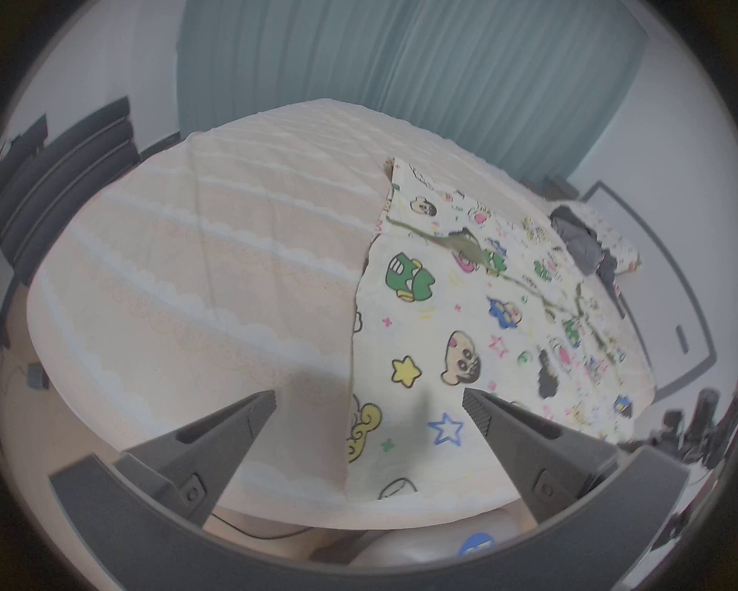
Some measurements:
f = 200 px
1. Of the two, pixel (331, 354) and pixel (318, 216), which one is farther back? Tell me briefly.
Of pixel (331, 354) and pixel (318, 216), the more remote from the camera is pixel (318, 216).
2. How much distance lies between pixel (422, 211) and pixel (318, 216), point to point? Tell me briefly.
A string stretched from pixel (422, 211) to pixel (318, 216) would measure 0.136 meters.
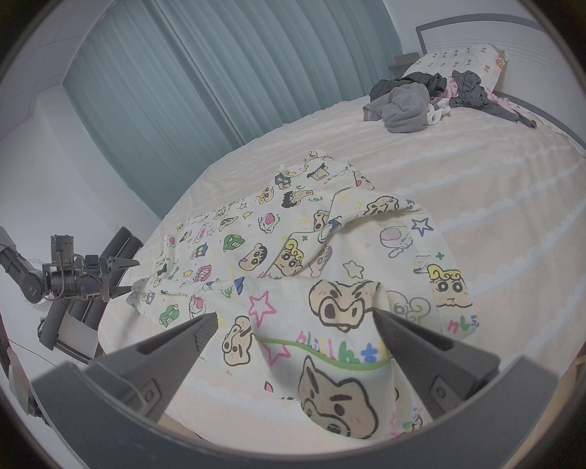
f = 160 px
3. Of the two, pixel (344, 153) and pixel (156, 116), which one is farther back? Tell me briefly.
Of pixel (344, 153) and pixel (156, 116), the more remote from the camera is pixel (156, 116).
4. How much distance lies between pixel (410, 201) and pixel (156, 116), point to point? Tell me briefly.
A string stretched from pixel (410, 201) to pixel (156, 116) would measure 2.048 meters.
